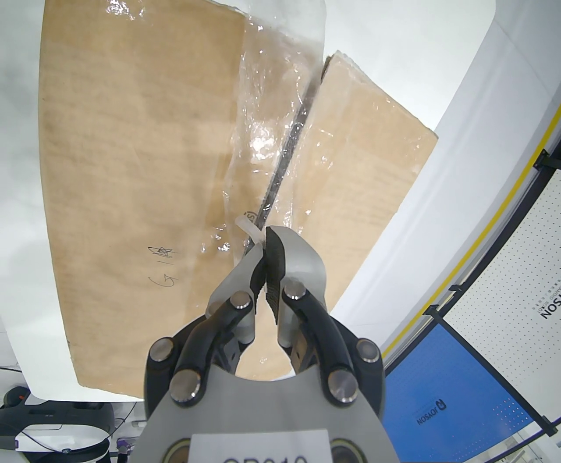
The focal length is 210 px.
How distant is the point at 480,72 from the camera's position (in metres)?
0.876

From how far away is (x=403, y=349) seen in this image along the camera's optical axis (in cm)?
208.5

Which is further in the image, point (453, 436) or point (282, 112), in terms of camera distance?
point (453, 436)

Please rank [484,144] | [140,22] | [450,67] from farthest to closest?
[484,144], [450,67], [140,22]

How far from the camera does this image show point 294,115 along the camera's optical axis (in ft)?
0.341

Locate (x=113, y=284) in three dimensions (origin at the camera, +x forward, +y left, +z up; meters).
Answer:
(0.141, 0.104, -0.033)

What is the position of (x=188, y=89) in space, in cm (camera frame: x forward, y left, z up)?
(10.1, 4.1, 7.1)

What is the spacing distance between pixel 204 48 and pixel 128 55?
1.35 inches

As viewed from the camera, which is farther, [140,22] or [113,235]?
[113,235]

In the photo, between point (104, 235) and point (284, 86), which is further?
point (104, 235)

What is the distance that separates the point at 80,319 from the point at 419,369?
102.73 inches

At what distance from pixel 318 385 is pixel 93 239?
0.145 meters

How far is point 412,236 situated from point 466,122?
0.695 metres

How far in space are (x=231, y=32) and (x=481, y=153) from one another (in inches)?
65.85

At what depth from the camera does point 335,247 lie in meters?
0.170

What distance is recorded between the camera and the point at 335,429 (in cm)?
5.0

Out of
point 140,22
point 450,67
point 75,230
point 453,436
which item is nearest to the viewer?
point 140,22

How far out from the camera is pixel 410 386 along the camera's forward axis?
6.395ft

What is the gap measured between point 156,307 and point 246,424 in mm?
127

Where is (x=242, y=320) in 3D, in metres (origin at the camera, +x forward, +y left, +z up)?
(0.077, 0.011, -0.031)

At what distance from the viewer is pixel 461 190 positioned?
124.7 centimetres

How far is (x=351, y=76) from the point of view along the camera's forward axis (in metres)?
0.098

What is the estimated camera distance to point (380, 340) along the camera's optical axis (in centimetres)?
193.2
